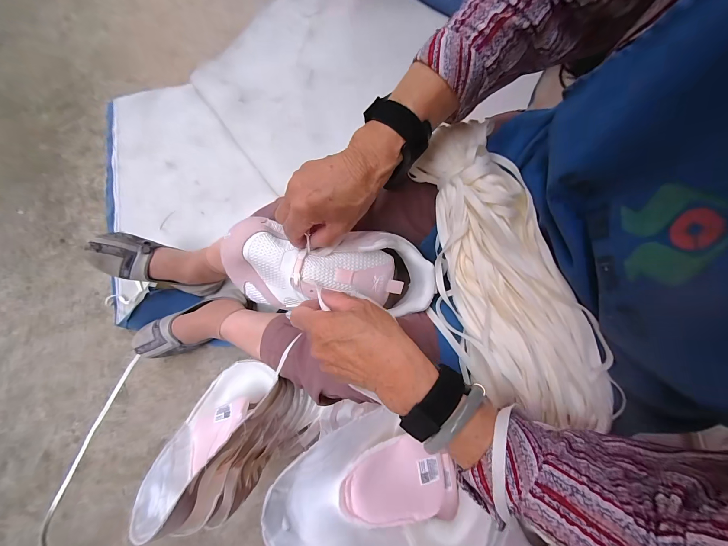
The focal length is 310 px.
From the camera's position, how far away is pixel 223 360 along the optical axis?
675mm

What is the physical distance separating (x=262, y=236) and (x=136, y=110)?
758 mm

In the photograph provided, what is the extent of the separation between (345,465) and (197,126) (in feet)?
2.784

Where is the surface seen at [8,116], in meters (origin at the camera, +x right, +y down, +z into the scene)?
(-0.956, -0.421, 0.822)

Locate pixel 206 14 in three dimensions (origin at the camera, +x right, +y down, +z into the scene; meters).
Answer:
(-0.460, -0.755, 0.894)

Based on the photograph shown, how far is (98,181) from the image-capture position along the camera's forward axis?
0.765m

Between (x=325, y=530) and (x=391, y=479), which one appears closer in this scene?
(x=325, y=530)

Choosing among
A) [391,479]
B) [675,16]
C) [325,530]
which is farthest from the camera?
[391,479]

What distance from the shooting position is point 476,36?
0.240 meters

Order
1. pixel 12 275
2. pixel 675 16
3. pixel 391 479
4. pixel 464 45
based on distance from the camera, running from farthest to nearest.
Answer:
pixel 12 275
pixel 391 479
pixel 464 45
pixel 675 16

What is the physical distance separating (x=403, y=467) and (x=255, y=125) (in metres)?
0.808

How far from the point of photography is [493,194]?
30.7 centimetres

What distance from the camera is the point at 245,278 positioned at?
0.359m

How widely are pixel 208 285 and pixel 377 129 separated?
0.529 meters

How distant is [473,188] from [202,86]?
2.668 ft

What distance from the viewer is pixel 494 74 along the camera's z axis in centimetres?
26.1

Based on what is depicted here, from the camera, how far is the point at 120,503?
0.615 metres

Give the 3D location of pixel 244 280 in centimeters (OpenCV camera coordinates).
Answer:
(-14.0, 0.9, 36.0)

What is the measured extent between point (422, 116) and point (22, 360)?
3.111 feet

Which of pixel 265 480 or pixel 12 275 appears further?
pixel 12 275

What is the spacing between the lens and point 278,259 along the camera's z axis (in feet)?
1.123

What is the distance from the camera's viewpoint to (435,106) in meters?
0.263
